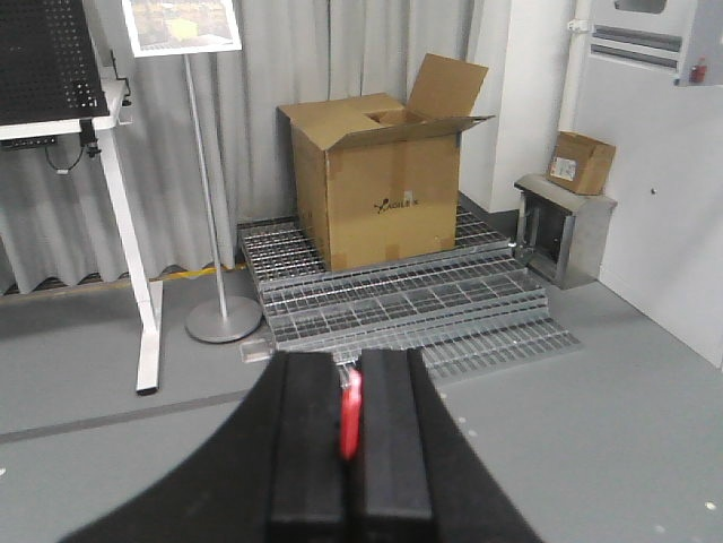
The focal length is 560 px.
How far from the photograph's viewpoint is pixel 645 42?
1.84m

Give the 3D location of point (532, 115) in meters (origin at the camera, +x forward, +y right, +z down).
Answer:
(2.399, 0.780, -0.558)

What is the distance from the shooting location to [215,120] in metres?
2.12

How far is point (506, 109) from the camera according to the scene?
2364 millimetres

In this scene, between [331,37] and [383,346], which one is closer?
[383,346]

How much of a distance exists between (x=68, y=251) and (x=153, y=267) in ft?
1.02

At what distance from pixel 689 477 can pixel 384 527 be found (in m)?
1.65

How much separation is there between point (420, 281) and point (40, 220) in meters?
1.42

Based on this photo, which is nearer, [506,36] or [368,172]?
[368,172]

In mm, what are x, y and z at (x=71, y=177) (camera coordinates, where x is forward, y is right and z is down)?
(2040, -1013, -252)

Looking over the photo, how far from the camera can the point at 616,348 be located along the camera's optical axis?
185.5 centimetres

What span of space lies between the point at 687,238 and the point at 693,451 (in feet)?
2.24

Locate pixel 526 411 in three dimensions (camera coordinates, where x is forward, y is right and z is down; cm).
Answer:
(160.6, 50.6, 47.2)

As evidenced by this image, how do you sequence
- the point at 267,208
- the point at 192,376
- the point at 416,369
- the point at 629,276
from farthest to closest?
1. the point at 267,208
2. the point at 629,276
3. the point at 192,376
4. the point at 416,369

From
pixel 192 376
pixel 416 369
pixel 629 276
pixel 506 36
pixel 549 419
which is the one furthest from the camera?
pixel 506 36

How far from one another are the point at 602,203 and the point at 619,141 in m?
0.23

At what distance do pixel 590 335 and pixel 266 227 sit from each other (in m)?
1.28

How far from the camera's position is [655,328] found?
195.0cm

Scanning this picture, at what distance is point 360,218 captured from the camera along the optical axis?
184.9 centimetres

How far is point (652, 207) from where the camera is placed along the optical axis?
6.317 feet

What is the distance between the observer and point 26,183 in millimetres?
2010

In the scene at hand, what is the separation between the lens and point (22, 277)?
212.2 cm

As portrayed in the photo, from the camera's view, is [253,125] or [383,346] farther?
[253,125]
